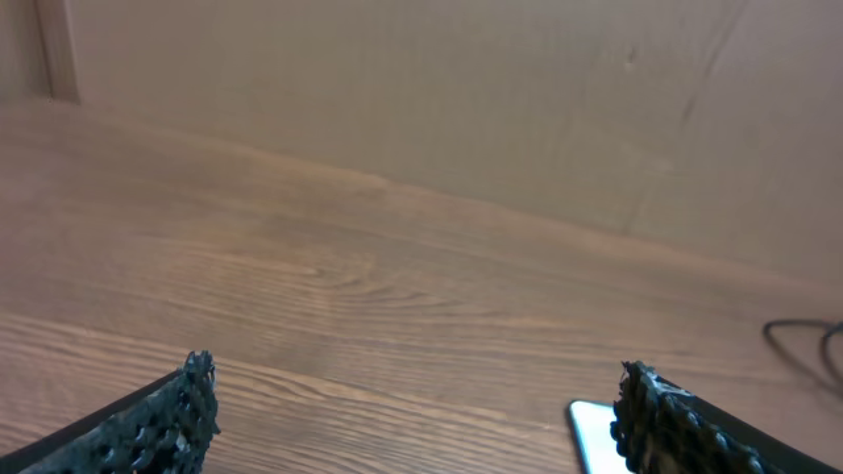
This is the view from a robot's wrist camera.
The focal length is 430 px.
Query: How much lateral travel brings the tool tip in line with the phone? Use meters. Use a full sentence.
Result: The left/right gap between the gripper fingers and the phone measures 0.12 metres to the right.
Query: By how much should the gripper move forward to bring its tips level with the phone? Use meters. Use a full sentence.
Result: Counting only the direction the gripper points, the phone is ahead of the jaw tips by 0.15 metres.
